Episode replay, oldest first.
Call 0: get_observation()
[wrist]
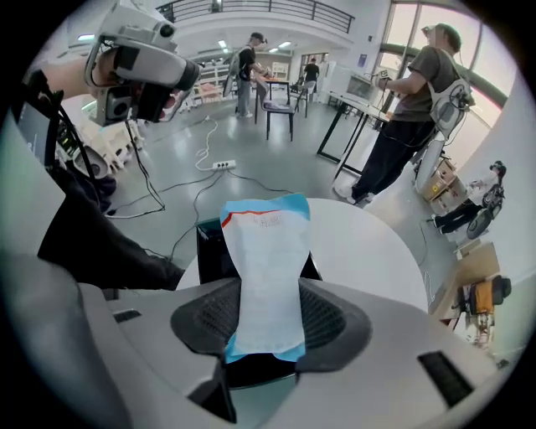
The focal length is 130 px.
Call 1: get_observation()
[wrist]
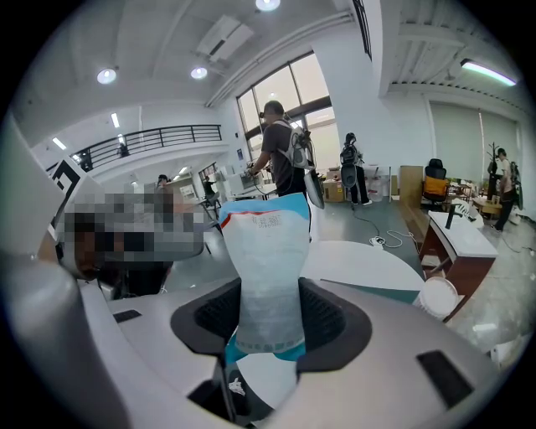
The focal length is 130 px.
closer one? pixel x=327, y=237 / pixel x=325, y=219 Pixel x=327, y=237
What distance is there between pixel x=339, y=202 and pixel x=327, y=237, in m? 1.48 m
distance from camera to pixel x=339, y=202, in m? 2.77 m
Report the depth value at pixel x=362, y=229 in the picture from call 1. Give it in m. 1.64 m
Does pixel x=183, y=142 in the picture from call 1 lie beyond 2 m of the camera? Yes
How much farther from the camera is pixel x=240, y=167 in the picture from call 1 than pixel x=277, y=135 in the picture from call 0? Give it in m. 3.70 m
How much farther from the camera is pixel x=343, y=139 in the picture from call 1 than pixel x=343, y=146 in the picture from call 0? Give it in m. 0.92 m
